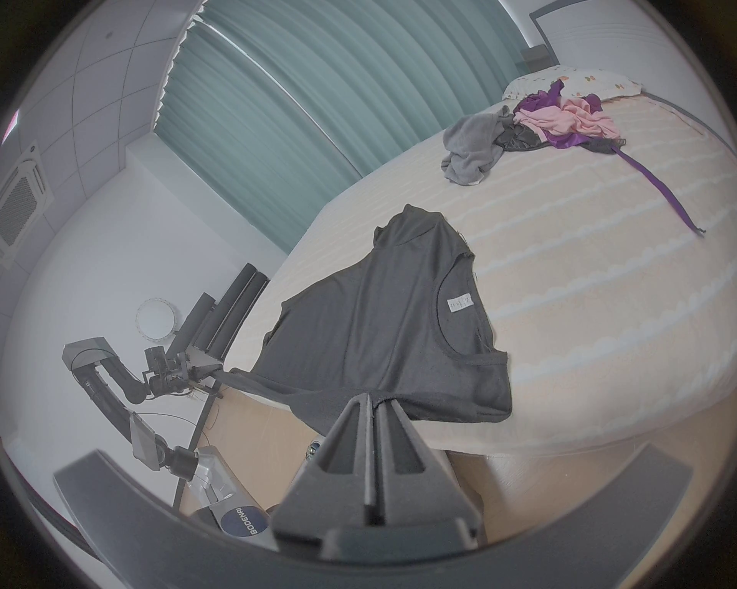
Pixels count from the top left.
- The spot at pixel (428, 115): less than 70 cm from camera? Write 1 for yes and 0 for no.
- 0
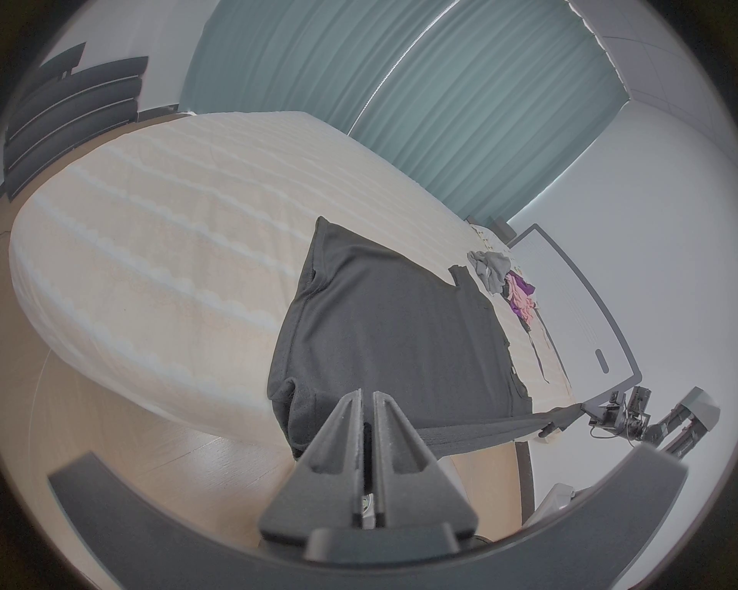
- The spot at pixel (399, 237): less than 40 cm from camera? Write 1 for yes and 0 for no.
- 0
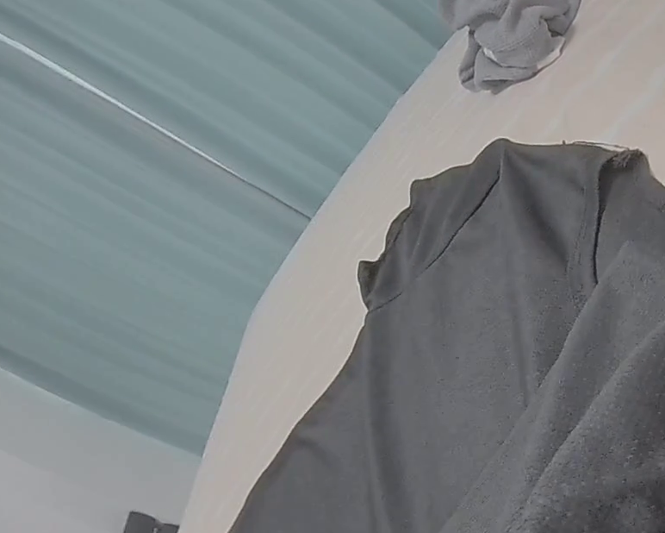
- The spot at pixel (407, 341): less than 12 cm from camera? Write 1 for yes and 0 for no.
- 0
